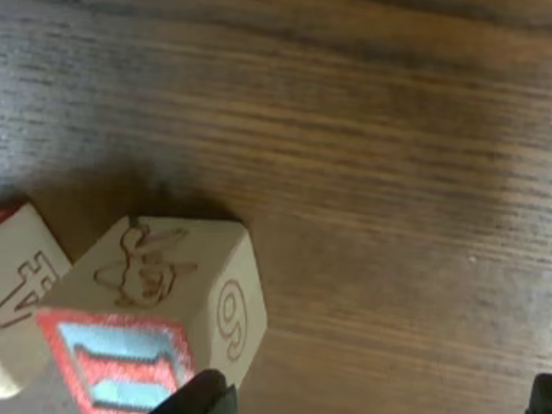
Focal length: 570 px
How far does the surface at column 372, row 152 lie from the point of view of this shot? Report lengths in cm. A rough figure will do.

11 cm

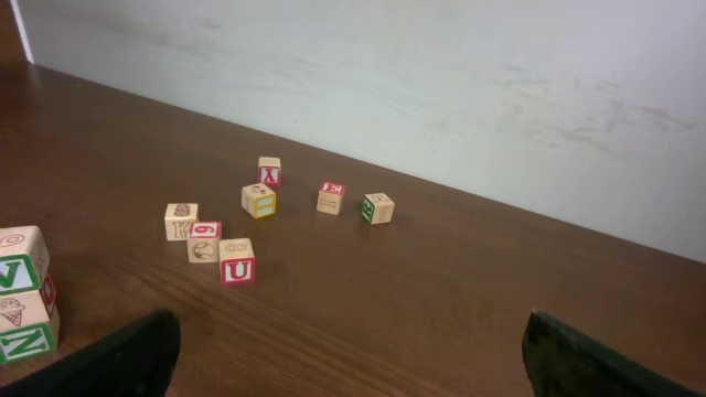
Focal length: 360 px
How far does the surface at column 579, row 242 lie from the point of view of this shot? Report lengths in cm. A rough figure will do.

53 cm

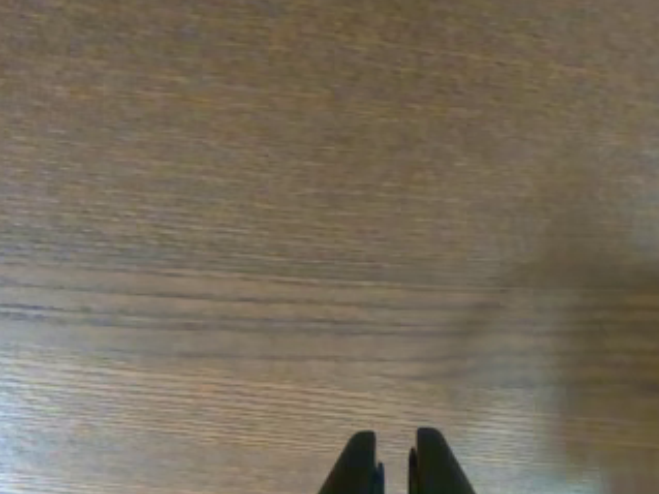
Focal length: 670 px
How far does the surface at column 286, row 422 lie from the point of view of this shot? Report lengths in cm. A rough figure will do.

25 cm

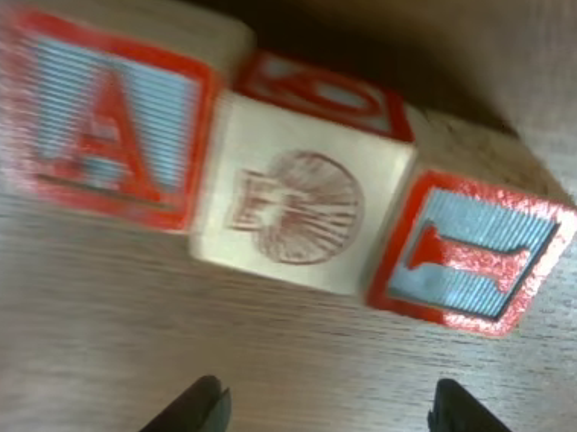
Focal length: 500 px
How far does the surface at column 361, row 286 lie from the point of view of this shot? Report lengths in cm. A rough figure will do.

9 cm

